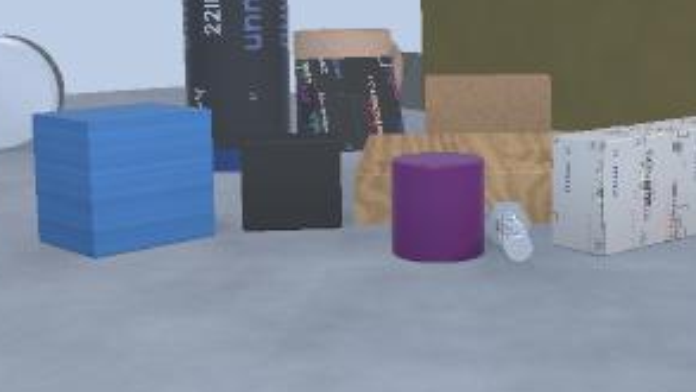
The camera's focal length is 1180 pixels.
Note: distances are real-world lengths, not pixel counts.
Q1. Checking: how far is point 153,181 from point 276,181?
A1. 6.3 cm.

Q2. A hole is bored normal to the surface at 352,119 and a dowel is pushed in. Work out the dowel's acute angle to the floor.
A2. 34°.

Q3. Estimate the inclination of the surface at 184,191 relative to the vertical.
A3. 0°.

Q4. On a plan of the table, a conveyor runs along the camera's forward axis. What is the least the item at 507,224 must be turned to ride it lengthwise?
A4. 2°.

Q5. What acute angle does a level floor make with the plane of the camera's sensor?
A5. 80°.

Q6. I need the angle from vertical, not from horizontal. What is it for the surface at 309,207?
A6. 0°.

